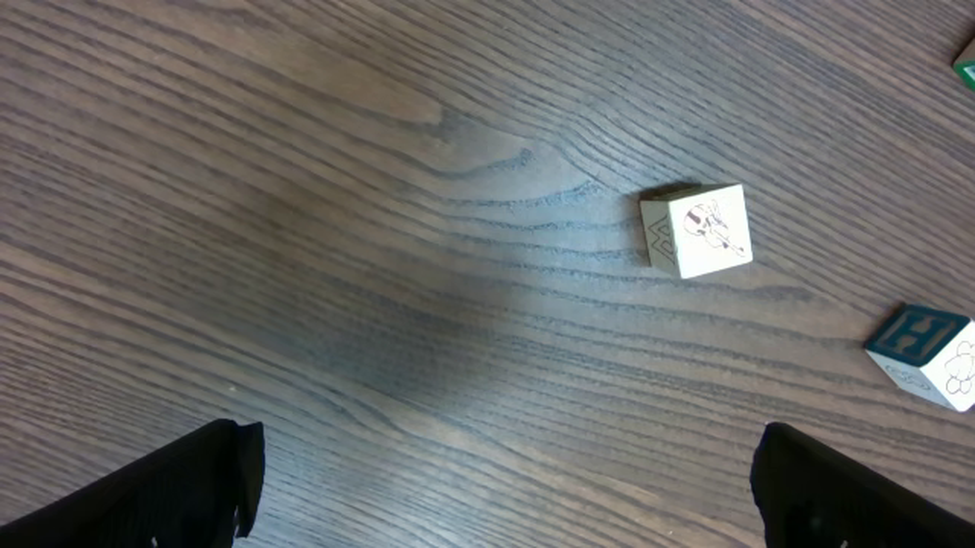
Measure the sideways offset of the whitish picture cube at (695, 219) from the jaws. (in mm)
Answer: I need to move sideways to line up with the whitish picture cube at (695, 219), and the move is 79 mm right.
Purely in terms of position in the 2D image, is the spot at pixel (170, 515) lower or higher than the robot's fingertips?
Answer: The spot at pixel (170, 515) is lower in the 2D image.
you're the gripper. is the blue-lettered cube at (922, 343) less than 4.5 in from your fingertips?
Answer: No
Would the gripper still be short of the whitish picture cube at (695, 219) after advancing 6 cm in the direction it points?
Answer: Yes
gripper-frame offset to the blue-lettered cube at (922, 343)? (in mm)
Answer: The TCP reaches the blue-lettered cube at (922, 343) after a tool-frame translation of 192 mm right, 50 mm down and 111 mm forward.
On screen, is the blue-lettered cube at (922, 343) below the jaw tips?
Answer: No.
